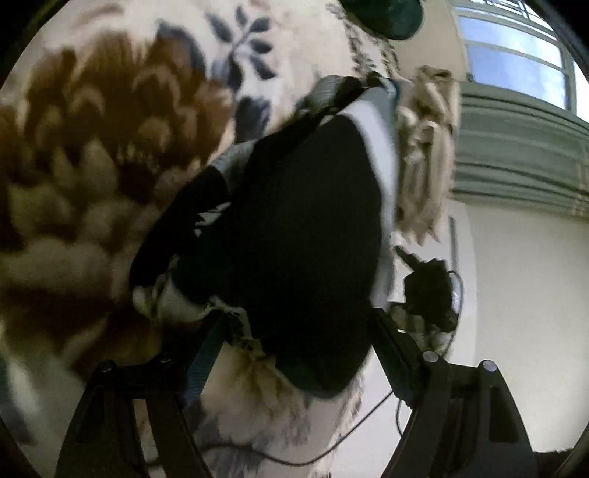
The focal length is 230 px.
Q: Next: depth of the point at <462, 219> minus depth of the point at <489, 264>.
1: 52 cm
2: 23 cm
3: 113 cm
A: 2
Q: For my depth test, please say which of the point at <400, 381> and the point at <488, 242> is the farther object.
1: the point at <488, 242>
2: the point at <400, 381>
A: 1
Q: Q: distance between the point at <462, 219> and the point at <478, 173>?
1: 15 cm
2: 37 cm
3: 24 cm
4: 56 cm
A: 2
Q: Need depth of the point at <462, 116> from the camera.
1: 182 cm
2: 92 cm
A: 2
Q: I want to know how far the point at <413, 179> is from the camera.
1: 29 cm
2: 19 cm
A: 1
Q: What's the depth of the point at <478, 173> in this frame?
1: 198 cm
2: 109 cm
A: 2
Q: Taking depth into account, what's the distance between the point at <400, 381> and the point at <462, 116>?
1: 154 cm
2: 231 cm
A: 1
